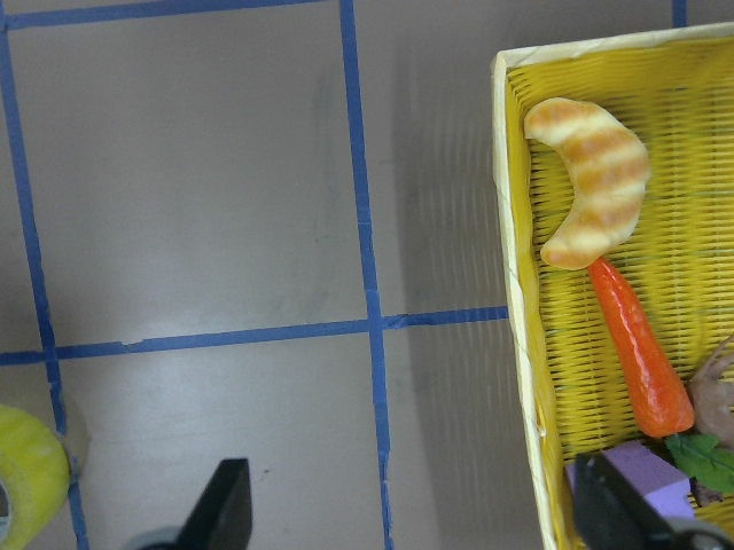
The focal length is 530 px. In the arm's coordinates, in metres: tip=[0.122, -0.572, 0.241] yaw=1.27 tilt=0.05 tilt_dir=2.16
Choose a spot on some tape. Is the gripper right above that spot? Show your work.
Tape: pixel (34, 463)
Spot straight below the gripper: (378, 333)
Gap right in the image ≈ -0.247 m
Gap up in the image ≈ -0.081 m
Image right, in the arm's axes = (cos(yaw), sin(yaw)) = (cos(1.27), sin(1.27)) = (0.296, 0.955)
Image up, in the arm's axes = (-sin(yaw), cos(yaw)) = (-0.955, 0.296)
Move = gap right · image right + gap up · image up = -0.247 · (0.296, 0.955) + (-0.081) · (-0.955, 0.296) = (0.004, -0.260) m
Target = tip + move = (0.122, -0.572) + (0.004, -0.260) = (0.126, -0.832) m
Distance to move = √(0.004² + (-0.260)²) = 0.260 m
Lined up (within 0.02 m)? 0.260 ≥ 0.02, so no
